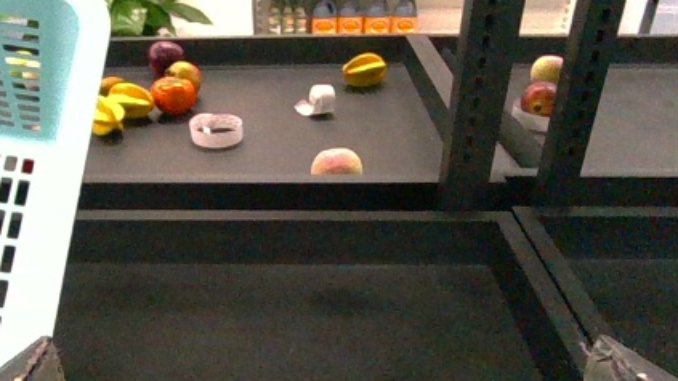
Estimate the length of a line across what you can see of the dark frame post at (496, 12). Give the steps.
Actual size ≈ 7.0 cm
Endpoints: (463, 7), (522, 16)
Size in pixels = √((522 - 463)² + (16 - 7)²) = 60 px
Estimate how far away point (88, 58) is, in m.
0.342
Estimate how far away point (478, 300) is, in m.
0.819
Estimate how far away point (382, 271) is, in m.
0.873
